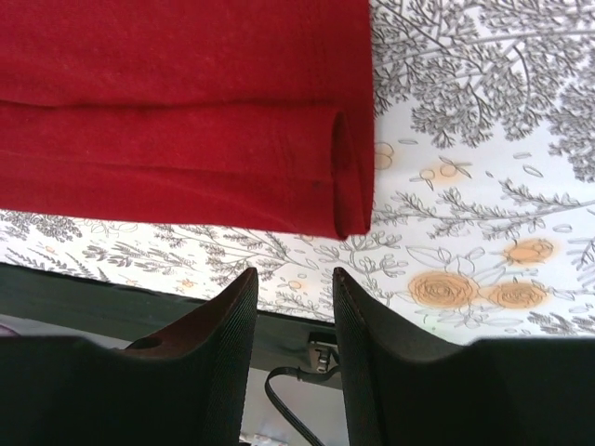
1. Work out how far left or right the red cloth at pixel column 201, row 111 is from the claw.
4.2 cm left
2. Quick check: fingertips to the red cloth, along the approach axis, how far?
~6.1 cm
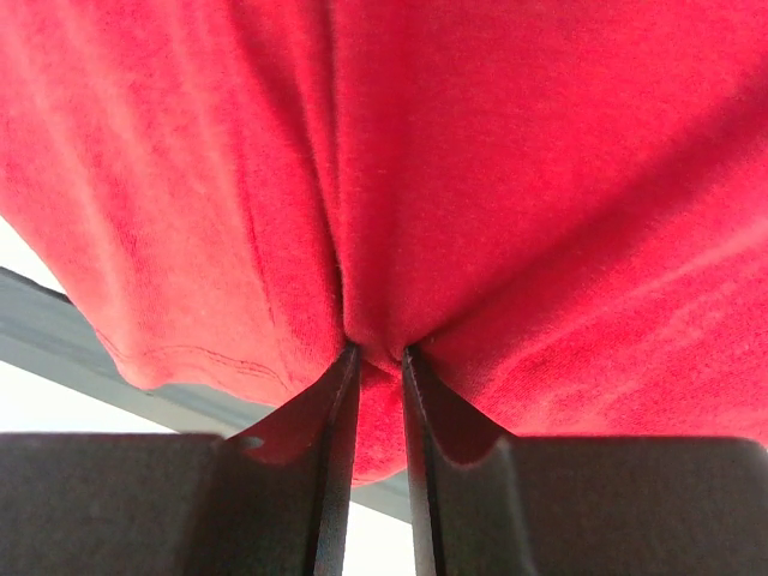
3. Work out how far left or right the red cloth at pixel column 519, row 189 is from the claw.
3.1 cm right
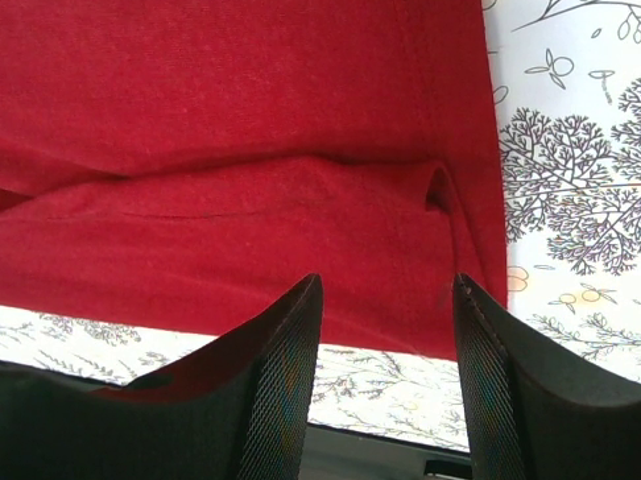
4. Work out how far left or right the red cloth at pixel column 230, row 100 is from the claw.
5.4 cm left
